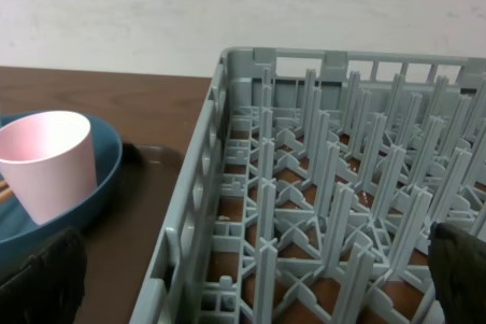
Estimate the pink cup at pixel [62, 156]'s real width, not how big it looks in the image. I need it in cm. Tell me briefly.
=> roughly 7.2 cm
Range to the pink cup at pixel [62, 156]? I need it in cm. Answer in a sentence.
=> I'd say 26.1 cm.
